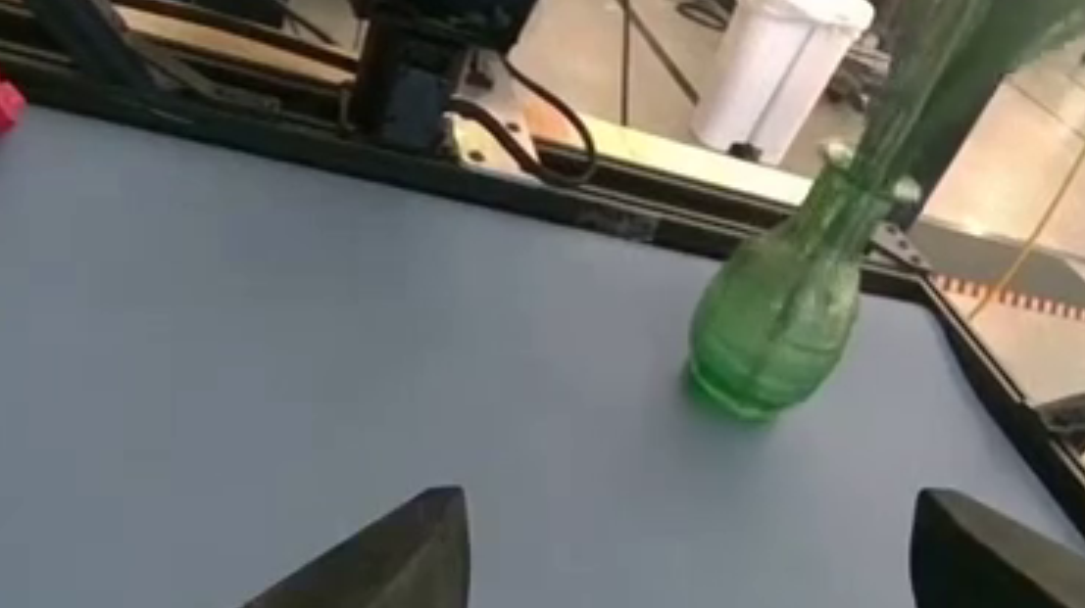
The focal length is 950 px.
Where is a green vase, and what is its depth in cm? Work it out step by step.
Pixel: (774, 321)
Edges: (728, 413), (849, 171)
Size in the image = sqrt((849 - 728)**2 + (413 - 171)**2) = 271 px
Real size ~ 12.5 cm
Distance from the camera = focal length * real size / size in the image = 950 * 12.5 / 271 = 43.8 cm
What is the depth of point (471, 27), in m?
0.485
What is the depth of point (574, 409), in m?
0.426
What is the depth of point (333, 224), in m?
0.467
